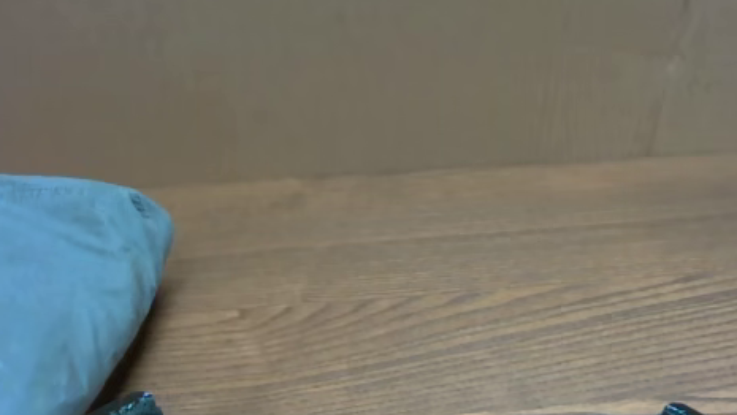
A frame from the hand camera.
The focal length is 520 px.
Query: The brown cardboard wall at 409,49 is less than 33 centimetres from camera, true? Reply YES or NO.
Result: NO
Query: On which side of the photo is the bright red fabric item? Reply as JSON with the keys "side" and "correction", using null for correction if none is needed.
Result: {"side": "left", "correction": "The fabric item is light blue, not bright red."}
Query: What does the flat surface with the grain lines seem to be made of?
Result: It seems to be made of wood, or something with a wood-look finish.
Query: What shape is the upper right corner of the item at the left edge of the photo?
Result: Rounded
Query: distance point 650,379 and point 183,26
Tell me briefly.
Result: Straight line: 52.0 centimetres.
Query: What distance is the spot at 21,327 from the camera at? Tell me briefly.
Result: About 26.4 centimetres from the camera.
